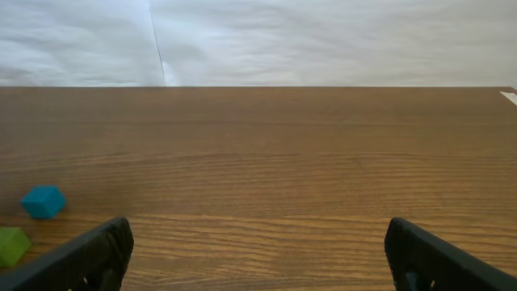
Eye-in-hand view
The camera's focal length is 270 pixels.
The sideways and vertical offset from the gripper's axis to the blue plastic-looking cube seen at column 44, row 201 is 24.4 cm left and 11.9 cm down.
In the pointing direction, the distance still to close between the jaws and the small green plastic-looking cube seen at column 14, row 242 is 10.3 cm.
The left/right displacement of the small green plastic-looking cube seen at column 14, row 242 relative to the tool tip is 23.7 cm left.
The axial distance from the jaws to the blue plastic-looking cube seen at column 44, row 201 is 15.4 cm.
